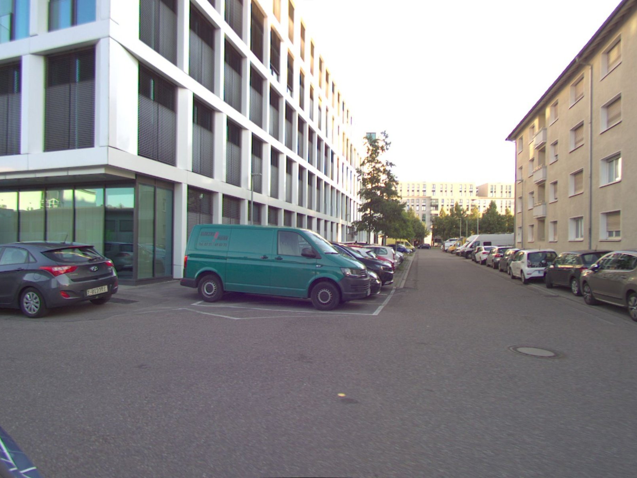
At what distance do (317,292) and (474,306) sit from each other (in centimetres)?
425

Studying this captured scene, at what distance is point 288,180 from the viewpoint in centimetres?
2672

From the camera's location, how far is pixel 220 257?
32.2 ft

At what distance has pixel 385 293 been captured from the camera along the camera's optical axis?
44.9ft

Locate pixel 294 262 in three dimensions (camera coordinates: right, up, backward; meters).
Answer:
(-0.57, -0.54, -9.27)

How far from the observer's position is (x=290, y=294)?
931cm

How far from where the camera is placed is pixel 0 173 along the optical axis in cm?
1237

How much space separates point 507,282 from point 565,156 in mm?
12826

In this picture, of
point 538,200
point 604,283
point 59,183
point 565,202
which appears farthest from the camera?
point 538,200

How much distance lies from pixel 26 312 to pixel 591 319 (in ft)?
39.2

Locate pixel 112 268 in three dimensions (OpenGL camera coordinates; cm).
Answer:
(-458, -64, -876)

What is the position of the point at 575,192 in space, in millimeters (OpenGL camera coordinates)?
(16221, 2839, -25452)

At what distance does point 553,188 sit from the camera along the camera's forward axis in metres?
29.2

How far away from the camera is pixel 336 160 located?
1606 inches

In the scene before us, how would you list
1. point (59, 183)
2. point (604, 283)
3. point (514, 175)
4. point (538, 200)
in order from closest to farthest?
point (604, 283) → point (59, 183) → point (538, 200) → point (514, 175)

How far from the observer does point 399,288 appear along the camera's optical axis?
50.4ft

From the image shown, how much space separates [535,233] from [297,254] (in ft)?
97.2

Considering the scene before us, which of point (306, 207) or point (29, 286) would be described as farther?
point (306, 207)

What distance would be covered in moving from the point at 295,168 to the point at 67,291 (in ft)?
68.4

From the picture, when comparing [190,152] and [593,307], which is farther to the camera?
[190,152]

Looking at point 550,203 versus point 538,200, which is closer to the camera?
point 550,203

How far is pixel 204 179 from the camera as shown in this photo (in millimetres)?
15572

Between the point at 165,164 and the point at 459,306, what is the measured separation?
1004cm
